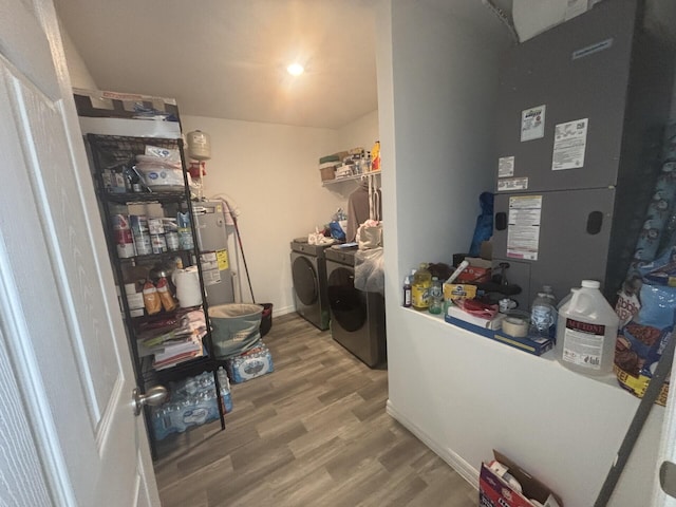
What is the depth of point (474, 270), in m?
1.454
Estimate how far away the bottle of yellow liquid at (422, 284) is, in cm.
153.4
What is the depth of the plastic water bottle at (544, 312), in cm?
110.7
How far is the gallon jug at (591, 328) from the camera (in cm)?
91.4
